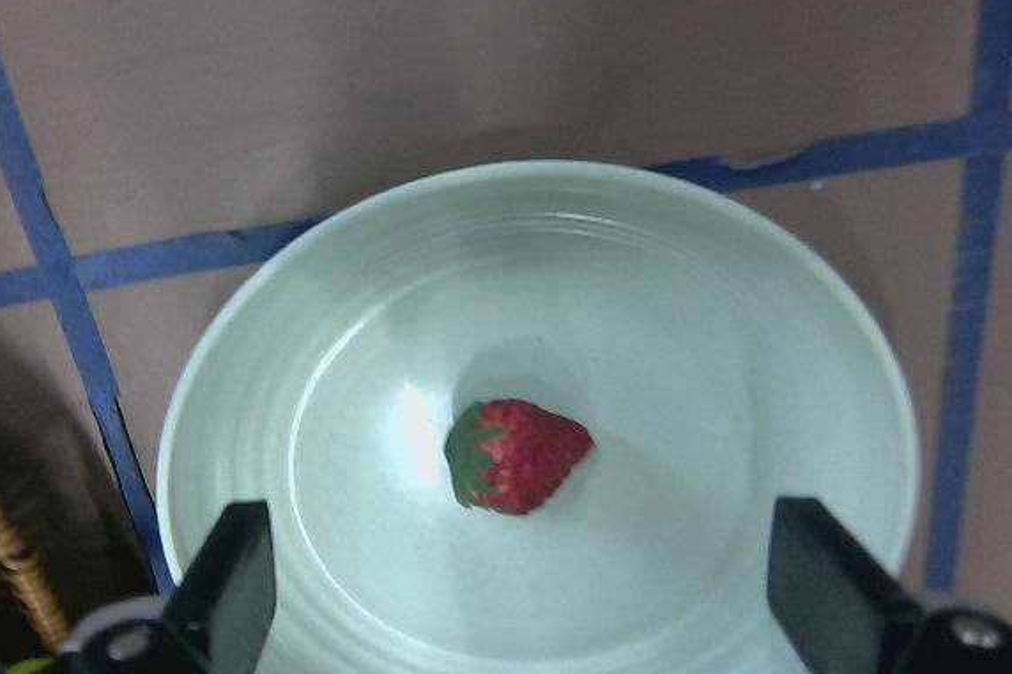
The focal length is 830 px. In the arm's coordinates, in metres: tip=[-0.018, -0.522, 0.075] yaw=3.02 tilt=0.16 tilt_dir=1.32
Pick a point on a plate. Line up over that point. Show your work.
Plate: at (620, 298)
Going straight down, the gripper lands at: (513, 400)
Error right in the picture ≈ 0.026 m
Error up in the picture ≈ 0.024 m
Picture right, in the arm's axes = (cos(yaw), sin(yaw)) = (cos(3.02), sin(3.02)) = (-0.993, 0.121)
Picture up, in the arm's axes = (-sin(yaw), cos(yaw)) = (-0.121, -0.993)
Move = error right × picture right + error up × picture up = 0.026 × (-0.993, 0.121) + 0.024 × (-0.121, -0.993) = (-0.029, -0.021) m
Goal = tip + move = (-0.018, -0.522) + (-0.029, -0.021) = (-0.047, -0.543) m
Length of the move = √((-0.029)² + (-0.021)²) = 0.036 m
Lined up before moving (within 0.02 m)? 0.036 ≥ 0.02, so no
